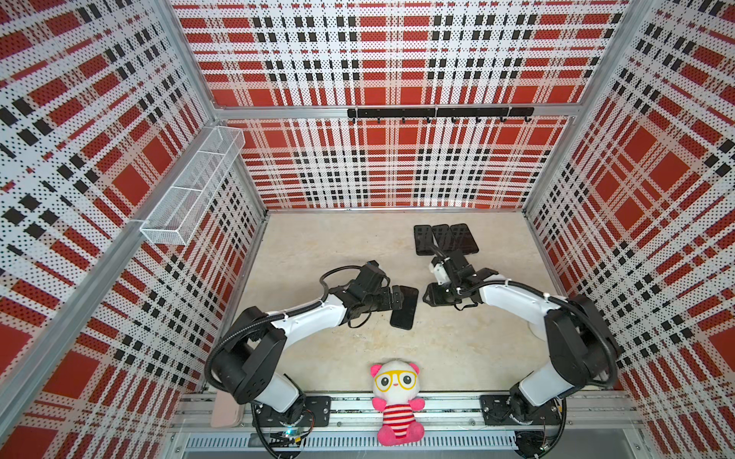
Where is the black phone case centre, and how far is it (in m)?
(425, 244), 1.132 m
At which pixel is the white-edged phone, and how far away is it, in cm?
(462, 235), 114.5 cm
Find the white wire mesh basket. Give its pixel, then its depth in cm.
(173, 220), 69.3 cm
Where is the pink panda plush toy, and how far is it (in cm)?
(396, 382), 72.2 cm
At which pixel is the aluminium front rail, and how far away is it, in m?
(354, 412), 0.760 m
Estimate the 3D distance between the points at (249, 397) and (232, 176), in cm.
85.4
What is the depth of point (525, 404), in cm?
64.9
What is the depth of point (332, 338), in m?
0.882
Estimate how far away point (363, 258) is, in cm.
107.6
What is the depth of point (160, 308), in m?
0.710
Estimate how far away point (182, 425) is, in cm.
73.1
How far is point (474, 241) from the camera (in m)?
1.112
